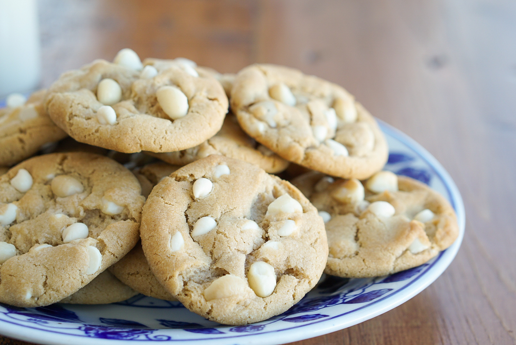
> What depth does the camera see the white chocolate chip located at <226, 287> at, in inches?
Approximately 9.7 in.
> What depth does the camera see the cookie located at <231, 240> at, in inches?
Approximately 10.3 in.
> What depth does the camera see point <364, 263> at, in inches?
Approximately 11.3 in.
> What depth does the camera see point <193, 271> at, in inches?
Approximately 10.0 in.
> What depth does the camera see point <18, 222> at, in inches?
Approximately 10.9 in.
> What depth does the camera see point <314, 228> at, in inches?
Approximately 11.0 in.
